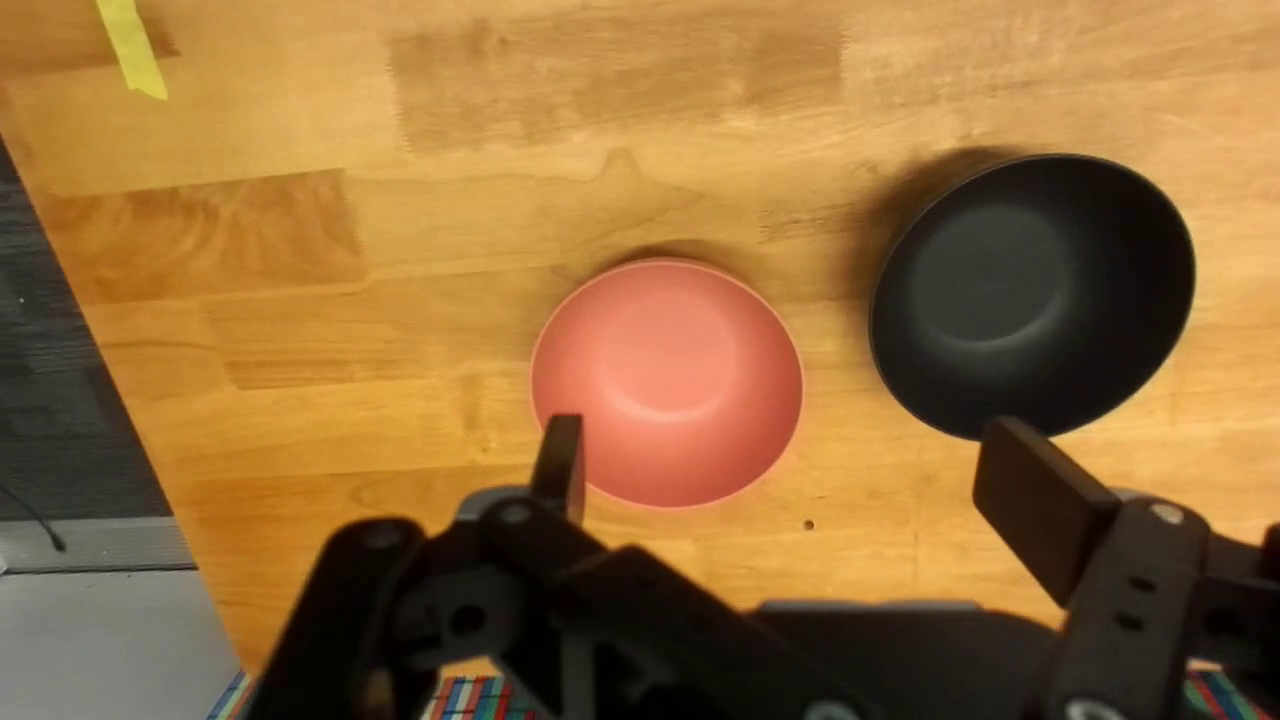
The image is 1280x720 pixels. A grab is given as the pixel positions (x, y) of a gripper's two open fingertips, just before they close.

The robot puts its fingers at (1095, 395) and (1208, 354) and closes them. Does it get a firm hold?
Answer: No

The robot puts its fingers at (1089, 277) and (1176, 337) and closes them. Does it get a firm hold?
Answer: Yes

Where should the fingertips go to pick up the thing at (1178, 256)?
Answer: [[1079, 297], [1199, 261]]

